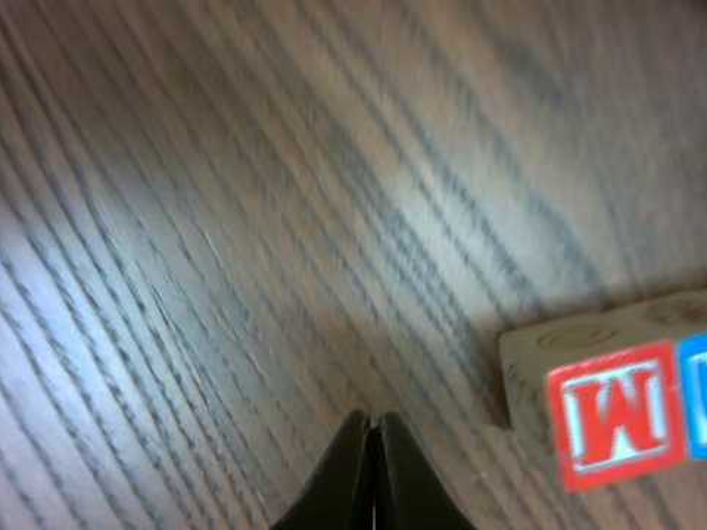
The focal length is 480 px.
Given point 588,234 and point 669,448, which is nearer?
point 669,448

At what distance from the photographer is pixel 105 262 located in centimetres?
12.4

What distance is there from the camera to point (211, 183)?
123 mm

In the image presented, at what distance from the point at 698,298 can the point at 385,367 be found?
87 mm

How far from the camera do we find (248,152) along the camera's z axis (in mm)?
123

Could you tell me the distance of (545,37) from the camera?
0.400 ft

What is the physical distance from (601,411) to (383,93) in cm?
9.2

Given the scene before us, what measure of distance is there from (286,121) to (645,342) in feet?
0.330

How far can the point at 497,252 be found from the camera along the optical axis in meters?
0.129

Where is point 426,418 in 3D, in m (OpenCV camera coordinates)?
(0.021, 0.043, 0.134)

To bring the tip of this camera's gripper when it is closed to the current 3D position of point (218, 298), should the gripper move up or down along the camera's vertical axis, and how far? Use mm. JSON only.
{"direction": "up", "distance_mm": 26}

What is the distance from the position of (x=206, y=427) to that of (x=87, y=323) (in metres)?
0.042

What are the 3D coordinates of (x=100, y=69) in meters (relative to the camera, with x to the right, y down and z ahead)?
(-0.062, -0.048, 0.119)

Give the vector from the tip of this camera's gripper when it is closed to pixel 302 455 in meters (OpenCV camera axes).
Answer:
(-0.017, 0.019, 0.039)

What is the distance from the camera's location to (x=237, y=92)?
0.121m

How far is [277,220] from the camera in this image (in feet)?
0.410

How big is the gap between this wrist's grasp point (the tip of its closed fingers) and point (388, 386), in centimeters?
3.8

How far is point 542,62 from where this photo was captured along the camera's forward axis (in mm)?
123

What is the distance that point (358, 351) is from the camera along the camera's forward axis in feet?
0.428

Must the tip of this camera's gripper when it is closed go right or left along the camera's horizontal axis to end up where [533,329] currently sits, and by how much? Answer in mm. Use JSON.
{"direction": "right", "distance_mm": 46}

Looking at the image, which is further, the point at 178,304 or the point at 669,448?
the point at 178,304

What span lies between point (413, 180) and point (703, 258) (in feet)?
0.284

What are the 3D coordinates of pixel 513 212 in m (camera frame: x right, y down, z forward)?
(0.043, -0.014, 0.128)

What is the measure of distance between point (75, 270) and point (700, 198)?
170 millimetres
